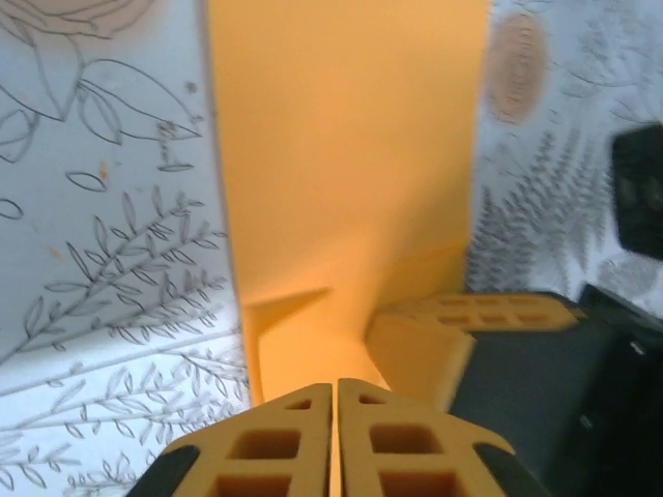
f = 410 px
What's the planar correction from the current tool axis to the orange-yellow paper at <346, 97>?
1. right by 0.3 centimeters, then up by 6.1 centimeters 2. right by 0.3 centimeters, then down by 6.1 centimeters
1
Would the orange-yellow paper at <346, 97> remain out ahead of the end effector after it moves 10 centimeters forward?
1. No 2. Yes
1
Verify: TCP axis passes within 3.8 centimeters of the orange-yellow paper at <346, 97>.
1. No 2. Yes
1
